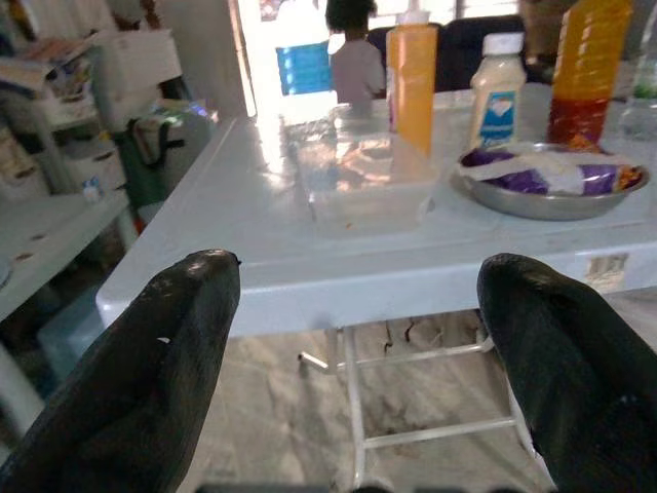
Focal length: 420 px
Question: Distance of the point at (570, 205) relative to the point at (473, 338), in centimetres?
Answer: 98.7cm

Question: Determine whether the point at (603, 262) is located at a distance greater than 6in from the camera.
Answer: Yes

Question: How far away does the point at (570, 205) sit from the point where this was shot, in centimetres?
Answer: 34.2cm

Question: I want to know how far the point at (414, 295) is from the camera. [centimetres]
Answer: 29.8cm

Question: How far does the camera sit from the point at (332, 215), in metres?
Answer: 0.343m

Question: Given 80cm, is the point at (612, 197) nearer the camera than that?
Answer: Yes

